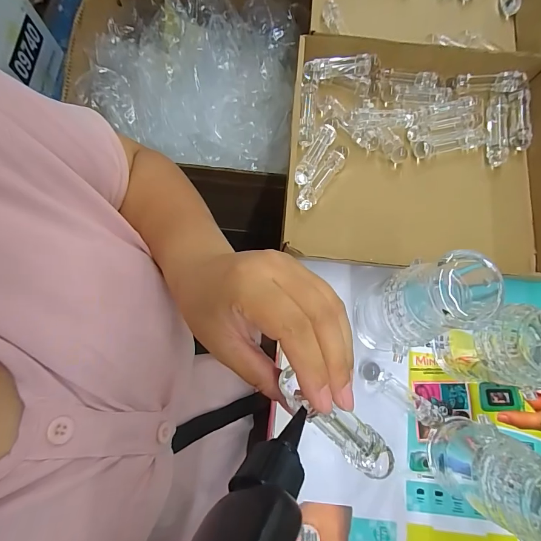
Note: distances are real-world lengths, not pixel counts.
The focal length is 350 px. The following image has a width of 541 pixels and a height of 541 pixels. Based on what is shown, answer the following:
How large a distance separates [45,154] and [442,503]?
0.465 metres

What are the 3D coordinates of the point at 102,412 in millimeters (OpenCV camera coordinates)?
(-110, 93, 229)

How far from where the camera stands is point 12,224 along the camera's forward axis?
0.198 m

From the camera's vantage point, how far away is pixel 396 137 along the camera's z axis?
43.6cm

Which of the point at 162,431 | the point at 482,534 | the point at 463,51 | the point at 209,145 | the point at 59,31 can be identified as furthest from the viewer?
the point at 59,31

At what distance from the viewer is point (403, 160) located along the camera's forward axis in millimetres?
440

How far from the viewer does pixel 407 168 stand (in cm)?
44.9

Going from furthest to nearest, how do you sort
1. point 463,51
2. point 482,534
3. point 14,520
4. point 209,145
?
point 209,145 → point 463,51 → point 482,534 → point 14,520

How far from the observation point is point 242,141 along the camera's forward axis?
667 millimetres

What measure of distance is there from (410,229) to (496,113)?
0.603 ft

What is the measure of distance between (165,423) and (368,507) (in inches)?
9.40

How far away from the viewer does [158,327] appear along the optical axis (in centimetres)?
26.7

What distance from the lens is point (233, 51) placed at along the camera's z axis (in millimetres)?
661

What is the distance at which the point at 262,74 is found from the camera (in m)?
0.641

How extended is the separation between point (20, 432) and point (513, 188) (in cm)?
54.6

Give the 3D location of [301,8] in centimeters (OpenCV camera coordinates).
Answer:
(6.0, -51.2, 68.2)

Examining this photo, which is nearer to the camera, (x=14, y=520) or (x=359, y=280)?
(x=14, y=520)

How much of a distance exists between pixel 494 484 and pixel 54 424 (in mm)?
315

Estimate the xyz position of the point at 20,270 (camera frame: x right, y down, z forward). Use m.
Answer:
(-0.142, 0.000, 0.198)

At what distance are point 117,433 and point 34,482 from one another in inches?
1.94

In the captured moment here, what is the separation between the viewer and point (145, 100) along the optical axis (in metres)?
0.627

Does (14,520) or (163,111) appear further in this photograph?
(163,111)

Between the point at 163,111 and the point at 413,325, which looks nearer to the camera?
the point at 413,325
